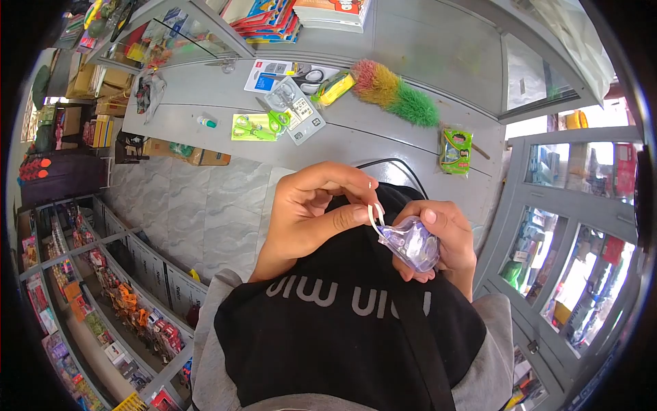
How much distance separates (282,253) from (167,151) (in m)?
1.340

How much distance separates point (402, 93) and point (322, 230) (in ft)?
1.328

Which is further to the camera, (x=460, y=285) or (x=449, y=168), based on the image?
(x=449, y=168)

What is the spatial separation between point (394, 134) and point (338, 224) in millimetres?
392

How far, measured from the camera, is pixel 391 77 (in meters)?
0.399

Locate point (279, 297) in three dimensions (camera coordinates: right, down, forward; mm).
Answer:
(-53, 100, 195)

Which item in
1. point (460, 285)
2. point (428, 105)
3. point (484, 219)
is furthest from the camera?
point (484, 219)

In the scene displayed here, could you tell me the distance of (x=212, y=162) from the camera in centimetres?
118.9

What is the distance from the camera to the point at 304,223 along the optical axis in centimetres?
16.0

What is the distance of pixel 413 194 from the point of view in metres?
0.458

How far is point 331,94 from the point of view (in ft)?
1.333

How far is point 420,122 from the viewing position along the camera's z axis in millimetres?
431

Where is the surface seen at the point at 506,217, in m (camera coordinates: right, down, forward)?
(1.133, 0.112, 1.001)

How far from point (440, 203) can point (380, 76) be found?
357 millimetres

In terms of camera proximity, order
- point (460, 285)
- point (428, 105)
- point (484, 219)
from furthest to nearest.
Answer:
1. point (484, 219)
2. point (428, 105)
3. point (460, 285)

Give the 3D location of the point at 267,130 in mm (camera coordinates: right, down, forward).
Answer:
(-164, -179, 508)

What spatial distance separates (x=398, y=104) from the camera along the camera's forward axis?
0.429m

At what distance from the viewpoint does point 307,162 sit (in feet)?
1.709

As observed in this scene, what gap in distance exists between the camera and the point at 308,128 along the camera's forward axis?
49.0 cm

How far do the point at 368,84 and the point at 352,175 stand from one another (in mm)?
365

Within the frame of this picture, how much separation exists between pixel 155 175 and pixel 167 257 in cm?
86.8
